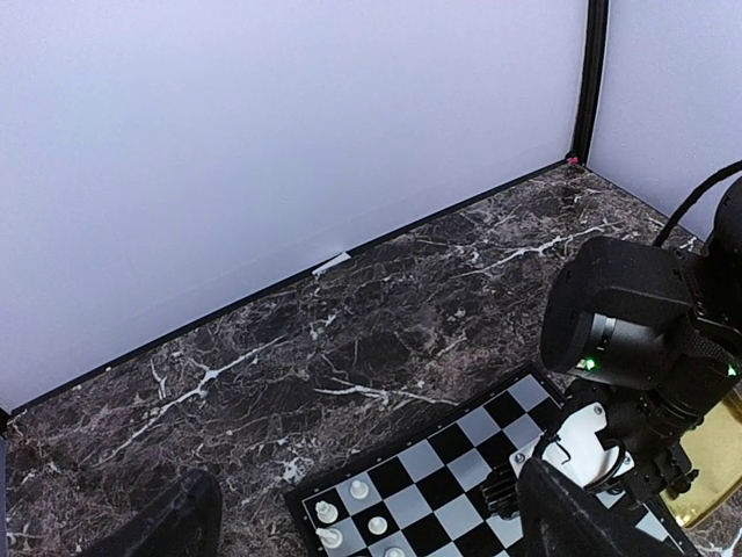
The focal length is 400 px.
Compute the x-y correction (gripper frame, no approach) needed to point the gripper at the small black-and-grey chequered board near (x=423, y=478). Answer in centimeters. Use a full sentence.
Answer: The in-plane displacement from the gripper axis to the small black-and-grey chequered board near (x=423, y=478) amounts to 5 centimeters to the right and 20 centimeters down.
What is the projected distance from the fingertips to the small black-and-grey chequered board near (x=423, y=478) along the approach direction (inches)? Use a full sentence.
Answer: The forward offset of the small black-and-grey chequered board near (x=423, y=478) from the gripper's fingertips along the gripper's axis is 6 inches.
